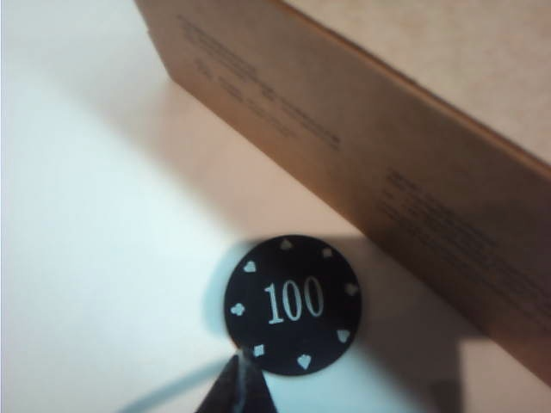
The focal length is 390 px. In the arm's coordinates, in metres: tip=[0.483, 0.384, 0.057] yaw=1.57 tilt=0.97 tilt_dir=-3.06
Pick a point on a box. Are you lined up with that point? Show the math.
Box: at (452, 197)
Spot straight below the gripper: (250, 359)
Offset right in the image ~ 0.042 m
Offset up in the image ~ 0.024 m
Image right, in the arm's axes = (cos(yaw), sin(yaw)) = (cos(1.57), sin(1.57)) = (0.001, 1.000)
Image up, in the arm's axes = (-sin(yaw), cos(yaw)) = (-1.000, 0.001)
Move = offset right * image right + offset up * image up = 0.042 * (0.001, 1.000) + 0.024 * (-1.000, 0.001) = (-0.024, 0.042) m
New position = tip + move = (0.483, 0.384) + (-0.024, 0.042) = (0.459, 0.426) m
Distance to move = sqrt((-0.024)**2 + 0.042**2) = 0.048 m
Lined up (within 0.02 m)? 0.048 >= 0.02, so no
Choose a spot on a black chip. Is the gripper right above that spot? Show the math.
Black chip: at (294, 297)
Spot straight below the gripper: (250, 359)
Offset right in the image ~ 0.012 m
Offset up in the image ~ 0.016 m
Image right, in the arm's axes = (cos(yaw), sin(yaw)) = (cos(1.57), sin(1.57)) = (0.001, 1.000)
Image up, in the arm's axes = (-sin(yaw), cos(yaw)) = (-1.000, 0.001)
Move = offset right * image right + offset up * image up = 0.012 * (0.001, 1.000) + 0.016 * (-1.000, 0.001) = (-0.016, 0.012) m
New position = tip + move = (0.483, 0.384) + (-0.016, 0.012) = (0.467, 0.396) m
Distance to move = sqrt((-0.016)**2 + 0.012**2) = 0.02000 m
Lined up (within 0.02 m)? 0.02000 >= 0.02, so no
